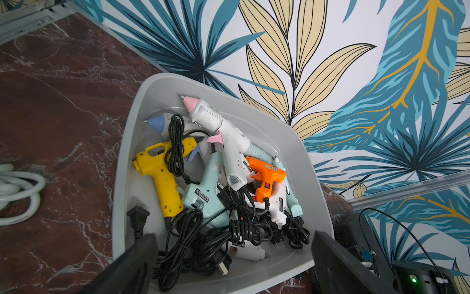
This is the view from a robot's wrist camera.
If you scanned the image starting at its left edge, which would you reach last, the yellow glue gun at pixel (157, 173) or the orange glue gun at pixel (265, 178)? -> the orange glue gun
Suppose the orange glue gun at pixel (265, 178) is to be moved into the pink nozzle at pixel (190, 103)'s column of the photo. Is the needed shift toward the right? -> no
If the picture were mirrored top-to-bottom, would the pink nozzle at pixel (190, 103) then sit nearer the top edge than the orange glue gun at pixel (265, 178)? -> no
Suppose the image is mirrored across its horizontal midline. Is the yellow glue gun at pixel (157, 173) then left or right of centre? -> left
